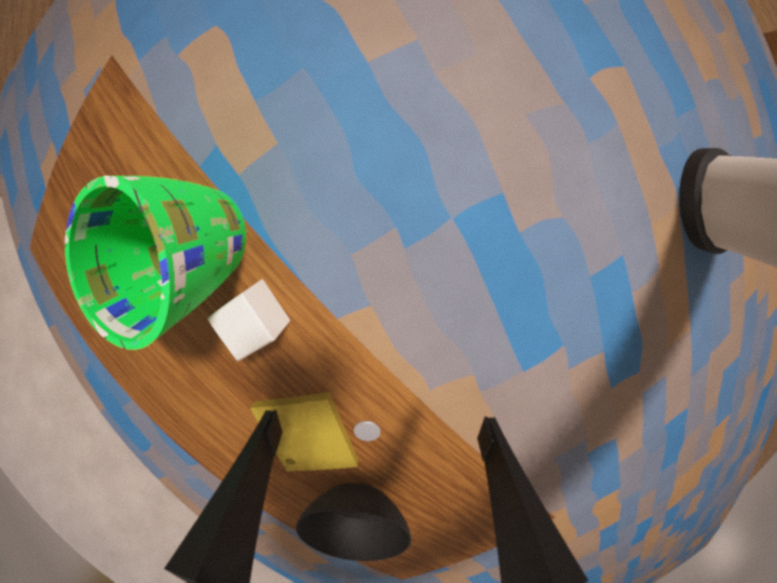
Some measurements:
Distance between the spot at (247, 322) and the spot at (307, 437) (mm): 114
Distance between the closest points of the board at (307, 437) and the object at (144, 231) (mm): 100
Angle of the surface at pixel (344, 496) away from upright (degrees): 23
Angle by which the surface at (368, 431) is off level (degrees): 0
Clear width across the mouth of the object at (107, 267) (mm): 74
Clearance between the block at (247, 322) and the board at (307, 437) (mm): 53
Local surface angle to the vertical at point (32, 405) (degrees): 0
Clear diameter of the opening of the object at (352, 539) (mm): 103
